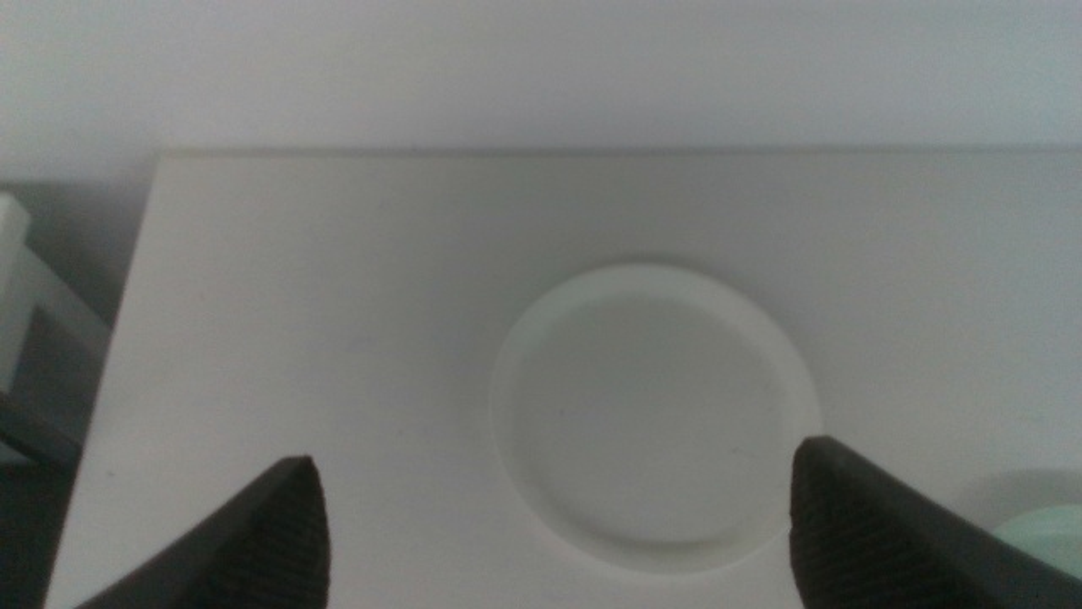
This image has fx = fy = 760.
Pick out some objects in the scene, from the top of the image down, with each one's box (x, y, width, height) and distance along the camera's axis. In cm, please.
1. white chair: [0, 193, 110, 199], 53.9 cm
2. white plate: [490, 264, 332, 309], 43.5 cm

